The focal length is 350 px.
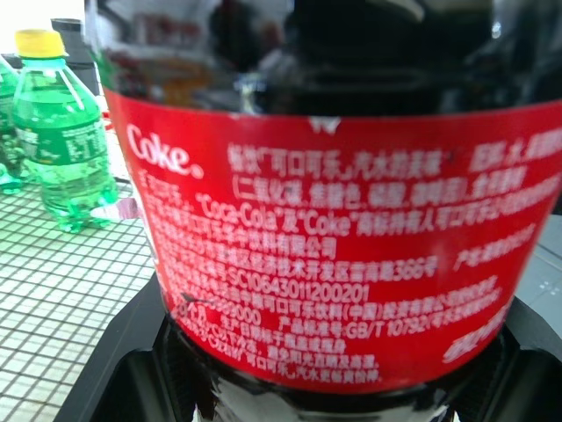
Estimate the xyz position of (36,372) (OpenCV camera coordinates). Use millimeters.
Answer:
(-147, 96, 206)

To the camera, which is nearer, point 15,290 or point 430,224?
point 430,224

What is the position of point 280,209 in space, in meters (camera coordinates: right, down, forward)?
(0.000, 0.000, 0.044)

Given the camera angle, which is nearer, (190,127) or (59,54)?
(190,127)

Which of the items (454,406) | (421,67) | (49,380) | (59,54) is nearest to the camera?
(421,67)

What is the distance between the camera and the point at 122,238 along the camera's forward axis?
0.315m

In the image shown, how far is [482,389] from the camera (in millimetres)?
64

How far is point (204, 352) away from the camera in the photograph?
59 mm

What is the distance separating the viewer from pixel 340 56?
3.6 cm

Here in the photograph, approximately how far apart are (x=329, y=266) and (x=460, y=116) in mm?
24

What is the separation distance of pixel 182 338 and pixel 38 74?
26.8cm

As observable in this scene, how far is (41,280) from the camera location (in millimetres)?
264

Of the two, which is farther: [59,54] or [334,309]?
[59,54]

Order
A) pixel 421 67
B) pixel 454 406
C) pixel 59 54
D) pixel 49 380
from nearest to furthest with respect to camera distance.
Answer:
pixel 421 67 < pixel 454 406 < pixel 49 380 < pixel 59 54

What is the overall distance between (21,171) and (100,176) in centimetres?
10.2

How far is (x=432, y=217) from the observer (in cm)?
4.4

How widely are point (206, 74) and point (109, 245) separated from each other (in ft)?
1.000

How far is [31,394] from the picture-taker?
0.642 ft

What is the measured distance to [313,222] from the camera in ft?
0.145

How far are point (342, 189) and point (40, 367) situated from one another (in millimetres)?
247

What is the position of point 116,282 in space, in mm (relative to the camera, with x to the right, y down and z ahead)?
(-130, 55, 271)

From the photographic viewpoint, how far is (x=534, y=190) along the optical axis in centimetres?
4.7

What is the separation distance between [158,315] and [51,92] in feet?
0.840
